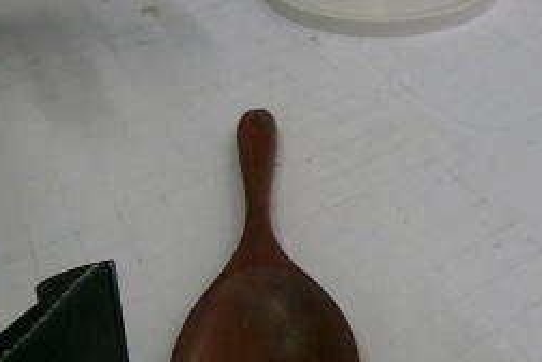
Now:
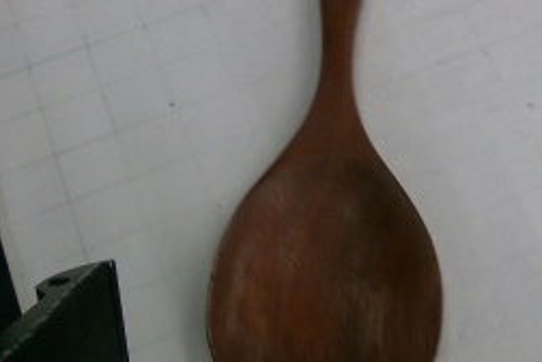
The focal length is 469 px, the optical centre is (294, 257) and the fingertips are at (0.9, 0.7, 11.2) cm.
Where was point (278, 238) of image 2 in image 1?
[223, 333]
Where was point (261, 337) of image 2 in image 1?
out of view
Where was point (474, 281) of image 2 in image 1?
[389, 346]
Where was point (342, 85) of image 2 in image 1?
[263, 223]
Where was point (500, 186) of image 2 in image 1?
[395, 276]
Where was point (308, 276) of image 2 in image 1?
[250, 360]
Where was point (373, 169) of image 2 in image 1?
[291, 272]
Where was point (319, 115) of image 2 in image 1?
[247, 243]
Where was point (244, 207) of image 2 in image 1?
[193, 315]
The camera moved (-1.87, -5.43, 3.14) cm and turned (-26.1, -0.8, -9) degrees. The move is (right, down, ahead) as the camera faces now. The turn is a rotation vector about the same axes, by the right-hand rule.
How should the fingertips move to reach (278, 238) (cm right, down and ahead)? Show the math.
Same point in image 1: (223, 333)
Lens distortion: small
With the camera's turn undone = (223, 333) rotated by (26.1, 0.8, 9) degrees = (233, 103)
Parallax in y = 103 − 238 = -135 px
Pixels from centre = 103 − 257 = -154 px
Depth = (focal length × move down − pixels from centre × move ahead) ÷ parallax = (469 × (-5.43) − (-154) × 3.14) ÷ (-135) = (-2546.67 − (-483.56)) ÷ (-135) = -2063.11 ÷ (-135) = 15.3 cm
Right of the camera = (x − centre x) × depth ÷ focal length = (278 − 294) × 15.3 ÷ 469 = -0.5 cm
Down from the camera = (y − centre y) × depth ÷ focal length = (238 − 257) × 15.3 ÷ 469 = -0.6 cm
From the fingertips = (right, down, depth) − fingertips = (-0.5, -0.6, 15.3) − (0.9, 0.7, 11.2) = (-1.4, -1.3, 4.1) cm
Would closing now pinch that exact spot? no
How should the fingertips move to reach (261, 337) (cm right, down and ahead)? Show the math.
Same point in image 1: out of view, so can't triangulate
Estimated depth ≈ 14.5 cm
Right of the camera = (x − centre x) × depth ÷ focal length = (261 − 294) × 14.5 ÷ 469 = -1.0 cm
Down from the camera = (y − centre y) × depth ÷ focal length = (337 − 257) × 14.5 ÷ 469 = 2.5 cm
From the fingertips = (right, down, depth) − fingertips = (-1.0, 2.5, 14.5) − (0.9, 0.7, 11.2) = (-1.9, 1.8, 3.3) cm
Would closing now pinch that exact spot? no
